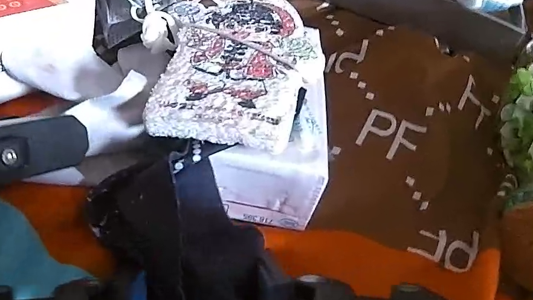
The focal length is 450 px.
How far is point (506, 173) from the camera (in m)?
0.197
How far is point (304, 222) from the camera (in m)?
0.176
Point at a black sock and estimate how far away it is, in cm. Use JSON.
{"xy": [189, 248], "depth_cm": 13.5}
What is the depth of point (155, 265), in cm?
13.8
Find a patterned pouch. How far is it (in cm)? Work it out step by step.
Location: (238, 72)
Endpoints: (170, 59), (306, 80)
Size in pixels = √((306 - 170)² + (80 - 59)²) = 138 px
Physical size ≈ 5.5 cm
Distance = focal length · physical size / size in pixels = 450 · 5.5 / 138 = 17.9 cm
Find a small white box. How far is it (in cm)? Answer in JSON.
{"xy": [274, 182], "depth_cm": 16.6}
